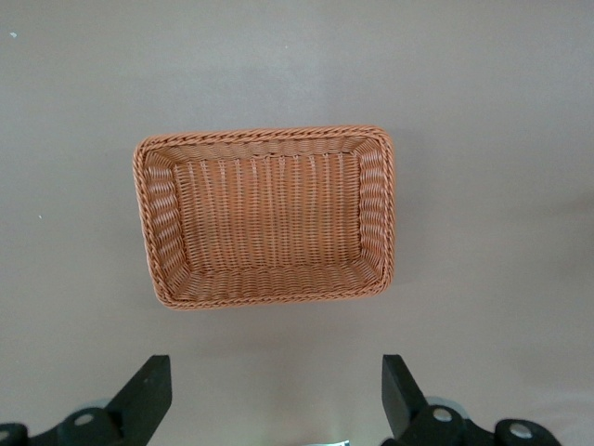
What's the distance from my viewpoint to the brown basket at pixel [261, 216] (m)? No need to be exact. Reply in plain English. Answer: Measured from the camera, the brown basket at pixel [261, 216] is 0.55 meters away.
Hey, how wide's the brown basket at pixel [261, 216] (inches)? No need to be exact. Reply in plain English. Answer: The width across the brown basket at pixel [261, 216] works out to 9 inches.
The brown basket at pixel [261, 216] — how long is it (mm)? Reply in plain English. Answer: Measured along its longest side, the brown basket at pixel [261, 216] is about 340 millimeters.
